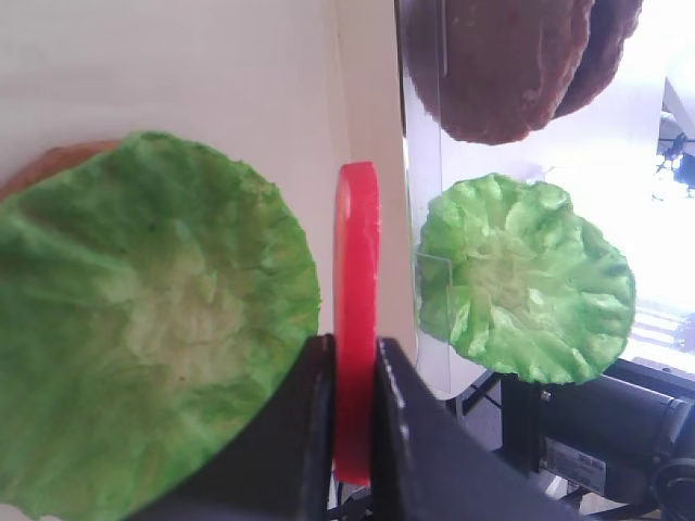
Operator: How much distance separates the camera from the tomato slice? In centimetres, please.
Robot: 10 cm
Operator: What's the span of the tomato slice along its longest direction? In centimetres, please.
Robot: 6 cm
